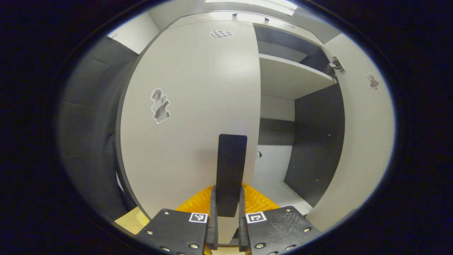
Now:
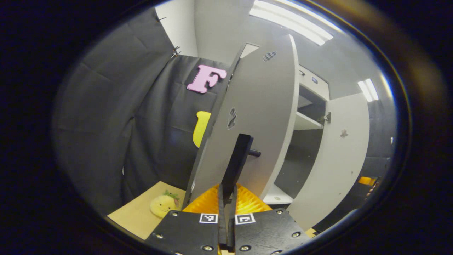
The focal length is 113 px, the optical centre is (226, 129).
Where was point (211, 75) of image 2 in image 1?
hidden
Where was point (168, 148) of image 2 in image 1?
hidden
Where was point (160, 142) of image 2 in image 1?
hidden
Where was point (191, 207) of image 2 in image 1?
on the gripper
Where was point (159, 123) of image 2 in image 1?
hidden
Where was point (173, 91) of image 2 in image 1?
hidden
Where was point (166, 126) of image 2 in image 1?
hidden
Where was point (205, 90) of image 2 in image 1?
hidden
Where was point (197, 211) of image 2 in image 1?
on the gripper
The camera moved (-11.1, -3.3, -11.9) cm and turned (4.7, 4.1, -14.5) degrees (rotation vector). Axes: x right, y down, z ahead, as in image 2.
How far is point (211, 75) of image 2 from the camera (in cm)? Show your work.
Match in image 1: hidden, so can't triangulate
Depth: about 84.0 cm
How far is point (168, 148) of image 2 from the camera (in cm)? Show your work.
Match in image 1: hidden, so can't triangulate
Depth: about 73.3 cm
